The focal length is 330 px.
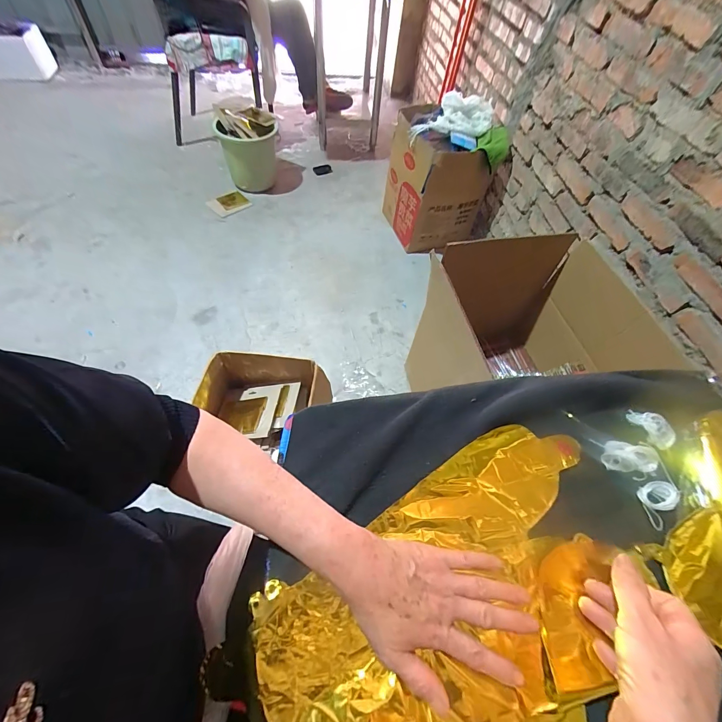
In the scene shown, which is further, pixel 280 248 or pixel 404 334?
pixel 280 248

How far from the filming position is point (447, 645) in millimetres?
299

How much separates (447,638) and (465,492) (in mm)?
136

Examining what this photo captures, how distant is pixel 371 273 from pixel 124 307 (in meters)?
1.038

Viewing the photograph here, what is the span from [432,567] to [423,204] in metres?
1.386

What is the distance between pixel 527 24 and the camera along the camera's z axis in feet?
3.855

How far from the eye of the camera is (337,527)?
31.6cm

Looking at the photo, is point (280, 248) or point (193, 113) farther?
point (193, 113)

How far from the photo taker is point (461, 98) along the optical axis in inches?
50.20

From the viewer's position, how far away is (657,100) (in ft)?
2.607

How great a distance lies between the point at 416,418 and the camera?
428 mm

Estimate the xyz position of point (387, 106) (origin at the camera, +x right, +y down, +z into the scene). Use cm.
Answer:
(18.6, -176.6, 230.9)

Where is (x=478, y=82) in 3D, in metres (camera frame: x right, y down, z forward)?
(0.550, -1.298, 1.551)

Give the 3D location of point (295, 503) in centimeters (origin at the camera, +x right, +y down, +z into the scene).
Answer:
(-6.3, 13.7, 32.0)

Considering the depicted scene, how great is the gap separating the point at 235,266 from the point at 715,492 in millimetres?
1585

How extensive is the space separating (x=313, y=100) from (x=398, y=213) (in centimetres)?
89.8

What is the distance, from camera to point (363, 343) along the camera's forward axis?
1323 millimetres

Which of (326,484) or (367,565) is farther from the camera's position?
(326,484)

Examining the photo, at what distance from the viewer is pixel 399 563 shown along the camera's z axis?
318 millimetres

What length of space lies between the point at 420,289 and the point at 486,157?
21.95 inches

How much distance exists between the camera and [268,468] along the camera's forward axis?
0.335m

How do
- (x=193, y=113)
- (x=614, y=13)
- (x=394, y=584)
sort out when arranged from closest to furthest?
1. (x=394, y=584)
2. (x=614, y=13)
3. (x=193, y=113)

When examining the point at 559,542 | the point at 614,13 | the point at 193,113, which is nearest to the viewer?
the point at 559,542
